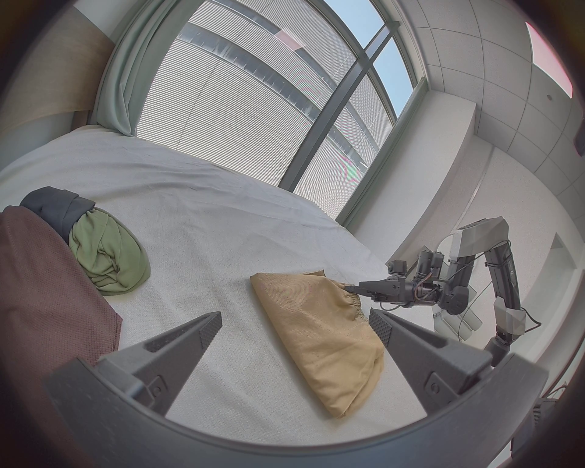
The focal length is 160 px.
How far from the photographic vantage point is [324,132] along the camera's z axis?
1.275 m

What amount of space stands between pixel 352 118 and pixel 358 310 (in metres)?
1.822

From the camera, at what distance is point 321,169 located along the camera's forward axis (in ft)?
5.184

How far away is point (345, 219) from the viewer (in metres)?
2.100

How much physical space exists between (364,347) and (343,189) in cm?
195.6

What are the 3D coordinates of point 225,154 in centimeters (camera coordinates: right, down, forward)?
(-50.5, -60.6, 106.5)

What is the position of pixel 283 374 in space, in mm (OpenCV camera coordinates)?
(-12, 183, 164)

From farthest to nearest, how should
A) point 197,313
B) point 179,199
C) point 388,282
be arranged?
point 179,199
point 388,282
point 197,313

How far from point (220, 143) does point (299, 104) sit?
0.761 meters

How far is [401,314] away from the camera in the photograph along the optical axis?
464 mm

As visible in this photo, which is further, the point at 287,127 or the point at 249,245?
the point at 287,127

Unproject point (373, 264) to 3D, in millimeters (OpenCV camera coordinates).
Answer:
(465, 173, 840)

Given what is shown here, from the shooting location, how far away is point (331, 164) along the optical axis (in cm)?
160.2

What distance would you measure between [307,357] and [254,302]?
0.119 m

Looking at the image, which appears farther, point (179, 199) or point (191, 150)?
point (191, 150)

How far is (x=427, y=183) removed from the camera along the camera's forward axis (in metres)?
1.503

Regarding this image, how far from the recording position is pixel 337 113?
1.196m

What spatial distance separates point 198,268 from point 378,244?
2093 mm

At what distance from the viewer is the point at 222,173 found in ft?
2.668

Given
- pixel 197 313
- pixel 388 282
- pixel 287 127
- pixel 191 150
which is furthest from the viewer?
pixel 287 127

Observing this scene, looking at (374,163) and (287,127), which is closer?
(287,127)

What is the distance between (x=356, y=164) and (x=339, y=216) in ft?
2.311

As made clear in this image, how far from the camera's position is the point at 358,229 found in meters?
2.082
